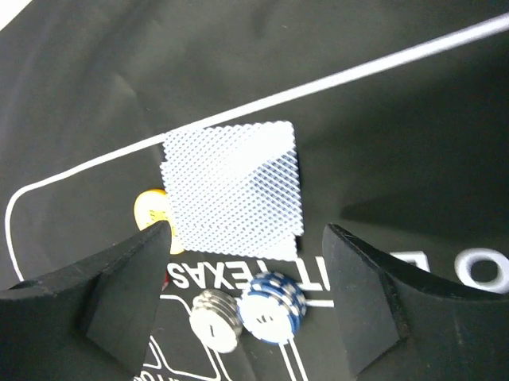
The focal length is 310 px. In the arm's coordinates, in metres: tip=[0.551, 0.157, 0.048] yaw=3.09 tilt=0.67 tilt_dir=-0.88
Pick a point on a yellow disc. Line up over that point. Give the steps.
Yellow disc: pixel (153, 208)
Spot straight below the gripper: (275, 202)
Offset right in the picture ≈ -0.094 m
Offset up in the picture ≈ -0.024 m
Picture right, in the arm's axes = (cos(yaw), sin(yaw)) = (cos(3.09), sin(3.09)) = (-0.999, 0.052)
Picture up, in the arm's axes = (-sin(yaw), cos(yaw)) = (-0.052, -0.999)
Move = offset right × picture right + offset up × picture up = -0.094 × (-0.999, 0.052) + (-0.024) × (-0.052, -0.999) = (0.095, 0.019) m
Goal = tip + move = (0.551, 0.157) + (0.095, 0.019) = (0.646, 0.176) m
Distance to move = √(0.095² + 0.019²) = 0.097 m
Lined up to begin with (within 0.02 m)? 0.097 ≥ 0.02, so no
